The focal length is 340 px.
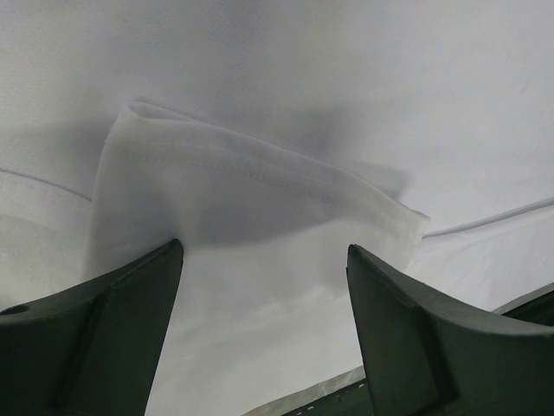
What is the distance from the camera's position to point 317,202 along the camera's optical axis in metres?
0.17

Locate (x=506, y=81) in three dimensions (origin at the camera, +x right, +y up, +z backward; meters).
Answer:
(0.126, 0.070, -0.182)

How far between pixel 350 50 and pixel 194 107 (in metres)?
0.07

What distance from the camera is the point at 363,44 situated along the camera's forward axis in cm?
13.8

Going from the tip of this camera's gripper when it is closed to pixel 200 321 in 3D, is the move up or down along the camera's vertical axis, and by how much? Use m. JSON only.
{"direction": "down", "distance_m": 0.042}

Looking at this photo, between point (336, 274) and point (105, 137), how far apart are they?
14.6 centimetres

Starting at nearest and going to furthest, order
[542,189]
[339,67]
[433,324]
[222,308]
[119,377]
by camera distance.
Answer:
[433,324]
[119,377]
[339,67]
[222,308]
[542,189]

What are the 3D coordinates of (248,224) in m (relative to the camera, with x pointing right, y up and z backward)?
(-0.013, -0.007, -0.160)

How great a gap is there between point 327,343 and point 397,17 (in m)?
0.21

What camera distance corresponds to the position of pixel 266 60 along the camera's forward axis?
0.413 feet

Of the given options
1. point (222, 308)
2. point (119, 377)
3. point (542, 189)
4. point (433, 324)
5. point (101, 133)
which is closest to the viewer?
point (433, 324)

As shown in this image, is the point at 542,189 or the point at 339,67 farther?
the point at 542,189

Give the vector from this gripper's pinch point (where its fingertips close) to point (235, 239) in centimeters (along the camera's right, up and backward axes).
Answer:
(-1.3, 0.4, -1.2)

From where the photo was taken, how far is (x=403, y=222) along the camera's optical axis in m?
0.21

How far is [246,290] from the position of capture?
0.597 feet

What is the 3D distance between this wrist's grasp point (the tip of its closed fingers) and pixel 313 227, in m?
0.04

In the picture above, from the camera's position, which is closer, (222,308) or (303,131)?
(303,131)

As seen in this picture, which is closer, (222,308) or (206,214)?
(206,214)

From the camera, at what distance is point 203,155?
0.13 metres

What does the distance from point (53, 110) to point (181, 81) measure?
0.04 meters

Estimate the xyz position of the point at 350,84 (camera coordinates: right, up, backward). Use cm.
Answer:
(3.2, 5.4, -14.5)

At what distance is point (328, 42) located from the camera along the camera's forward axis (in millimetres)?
132

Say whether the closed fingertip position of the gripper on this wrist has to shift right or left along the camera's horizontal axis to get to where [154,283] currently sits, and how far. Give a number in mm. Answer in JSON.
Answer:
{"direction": "left", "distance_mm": 37}

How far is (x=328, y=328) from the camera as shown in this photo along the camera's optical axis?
0.24 m

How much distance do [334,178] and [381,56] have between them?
0.06 metres

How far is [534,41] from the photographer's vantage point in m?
0.18

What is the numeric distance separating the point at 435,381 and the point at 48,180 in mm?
130
